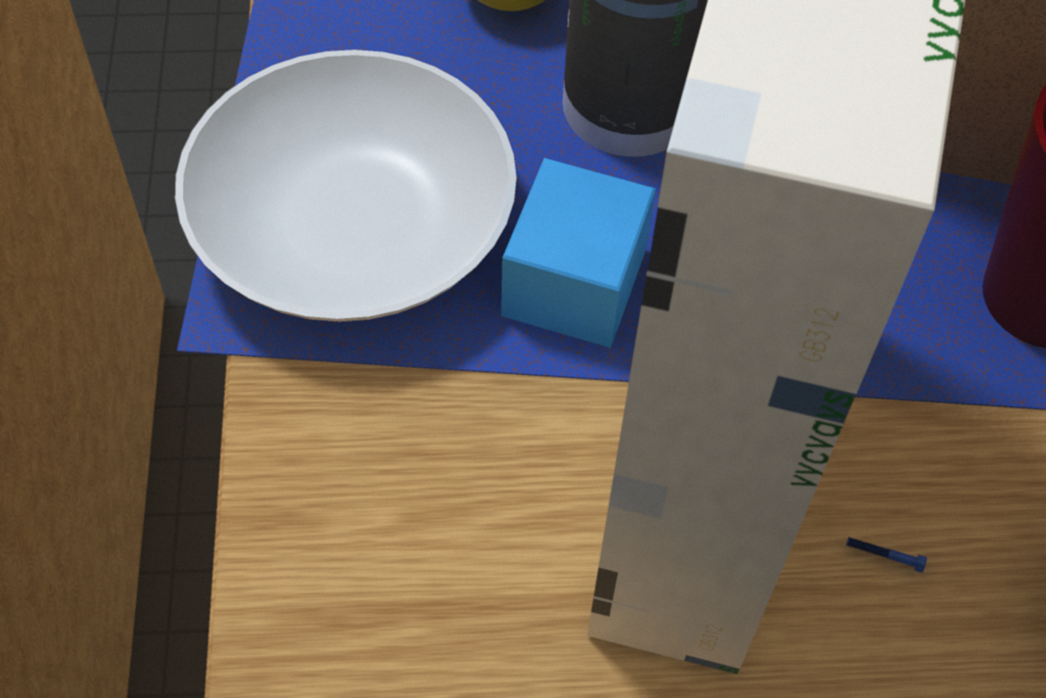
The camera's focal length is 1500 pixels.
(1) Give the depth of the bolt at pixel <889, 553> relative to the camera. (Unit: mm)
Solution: approximately 567mm
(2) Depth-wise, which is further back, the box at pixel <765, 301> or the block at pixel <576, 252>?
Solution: the block
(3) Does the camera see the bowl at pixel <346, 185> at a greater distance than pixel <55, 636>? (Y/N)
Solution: N
